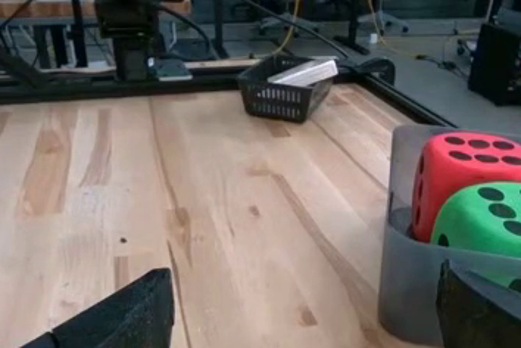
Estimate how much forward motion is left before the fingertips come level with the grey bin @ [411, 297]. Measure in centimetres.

Around 16.4 cm forward.

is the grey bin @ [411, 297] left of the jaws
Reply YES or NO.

NO.

